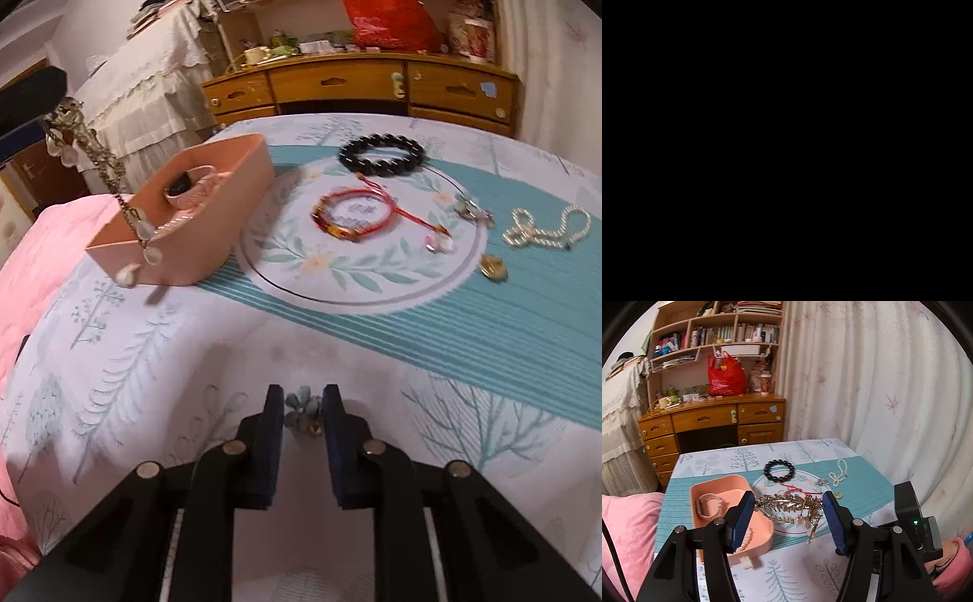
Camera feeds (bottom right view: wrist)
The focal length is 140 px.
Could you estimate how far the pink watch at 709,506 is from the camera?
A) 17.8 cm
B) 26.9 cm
B
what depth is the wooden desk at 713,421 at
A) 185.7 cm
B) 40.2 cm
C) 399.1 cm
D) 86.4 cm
D
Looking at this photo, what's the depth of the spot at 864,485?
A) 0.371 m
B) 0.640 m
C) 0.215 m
A
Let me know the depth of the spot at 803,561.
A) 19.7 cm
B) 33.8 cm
A
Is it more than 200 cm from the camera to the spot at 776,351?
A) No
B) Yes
A
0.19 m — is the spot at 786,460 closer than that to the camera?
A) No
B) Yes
A
